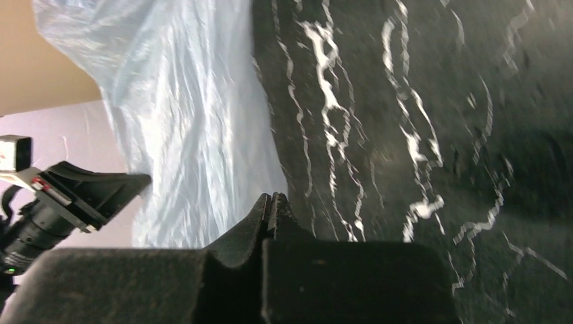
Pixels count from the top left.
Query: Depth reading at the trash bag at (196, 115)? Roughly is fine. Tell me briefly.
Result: 31 centimeters, roughly.
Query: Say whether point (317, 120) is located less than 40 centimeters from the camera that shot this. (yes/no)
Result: yes
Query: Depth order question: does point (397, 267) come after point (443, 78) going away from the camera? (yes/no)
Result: no
